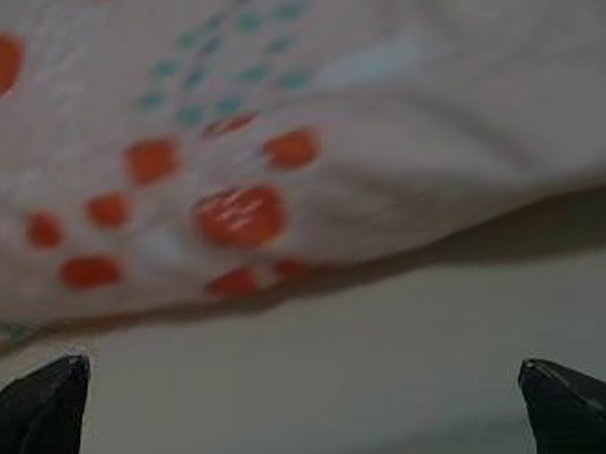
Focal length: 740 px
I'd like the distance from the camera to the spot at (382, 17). 40.7 cm
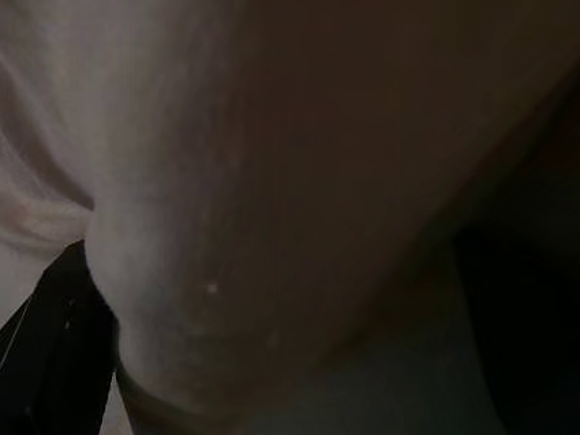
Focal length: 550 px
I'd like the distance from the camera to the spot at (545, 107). 7.8 cm
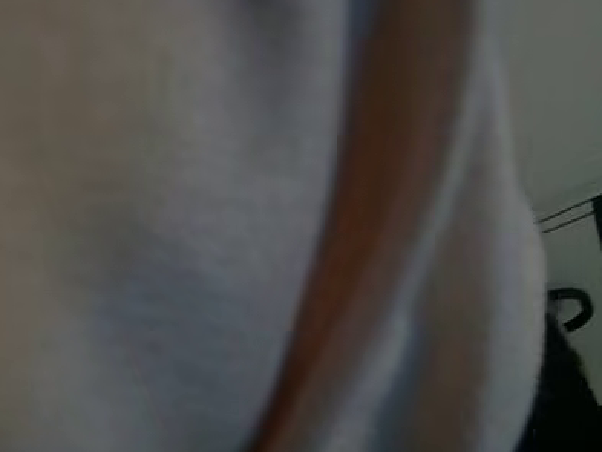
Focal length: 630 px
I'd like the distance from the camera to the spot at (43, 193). 5.3 cm
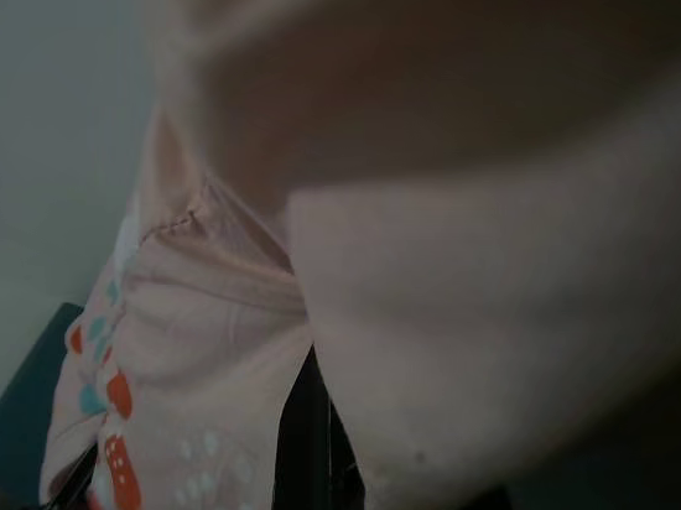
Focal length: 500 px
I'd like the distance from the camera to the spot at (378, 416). 6.7 cm
